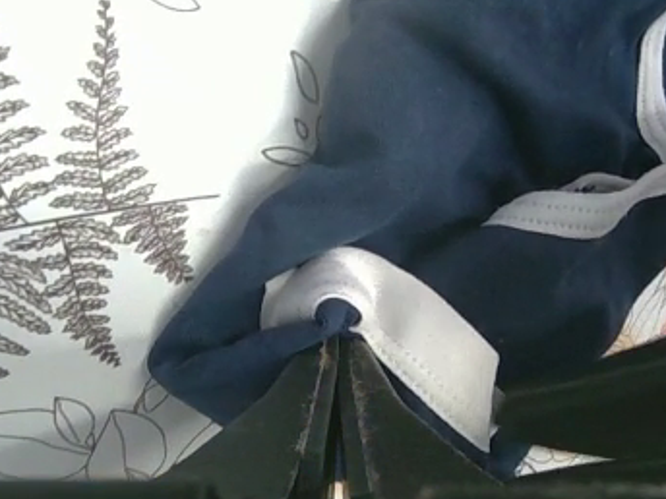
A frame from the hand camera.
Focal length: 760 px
The estimated depth of pixel (x=241, y=64) from the camera is 5 inches.
Pixel (x=221, y=258) appears at a camera distance of 5 inches.
The z-distance from the camera to pixel (x=359, y=58) is 5 inches.
Judging by eye, pixel (x=31, y=12) is 4 inches from the camera.
The real-world distance between pixel (x=31, y=12) and pixel (x=359, y=58) is approximately 2 inches.
Looking through the camera, pixel (x=357, y=236) is about 5 inches away.
